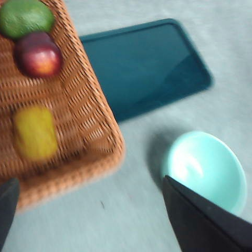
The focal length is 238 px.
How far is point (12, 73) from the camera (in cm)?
35.0
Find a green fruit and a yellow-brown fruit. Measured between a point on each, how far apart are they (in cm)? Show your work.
Green fruit: pixel (25, 17), depth ~ 32.7 cm
Yellow-brown fruit: pixel (35, 133), depth ~ 28.6 cm
Difference across the image ~ 15.8 cm
Depth difference = 32.7 - 28.6 = 4.1 cm
Total distance = sqrt(difference across the image**2 + depth difference**2) = sqrt(15.8**2 + 4.1**2) = 16.3 cm
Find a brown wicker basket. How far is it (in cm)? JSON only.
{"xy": [93, 112], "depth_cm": 32.5}
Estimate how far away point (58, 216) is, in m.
0.314
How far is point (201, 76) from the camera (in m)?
0.460
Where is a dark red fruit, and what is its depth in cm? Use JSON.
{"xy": [39, 54], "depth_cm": 31.0}
